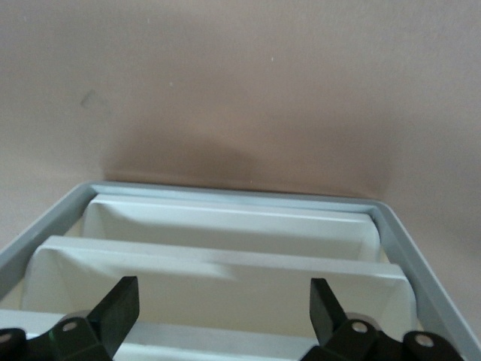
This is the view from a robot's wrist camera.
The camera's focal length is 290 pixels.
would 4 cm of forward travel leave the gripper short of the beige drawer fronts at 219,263 No.
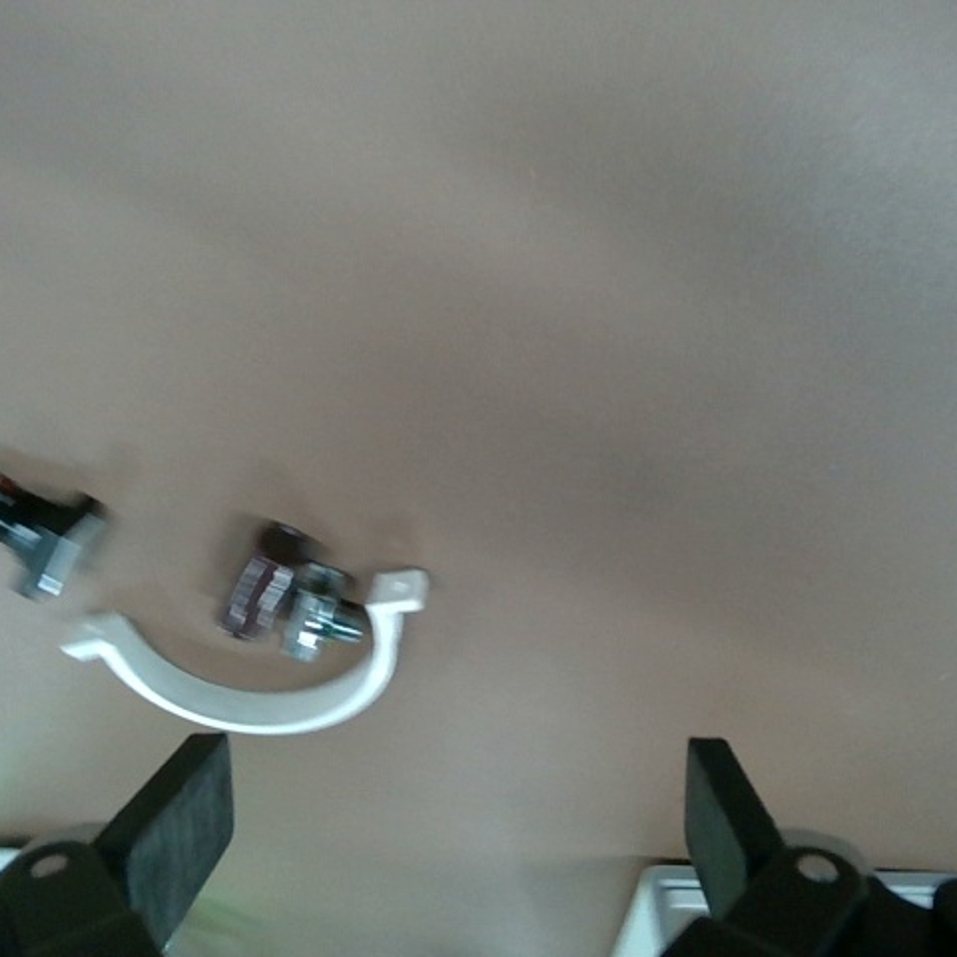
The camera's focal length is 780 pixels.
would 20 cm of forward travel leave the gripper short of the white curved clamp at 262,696 Yes.
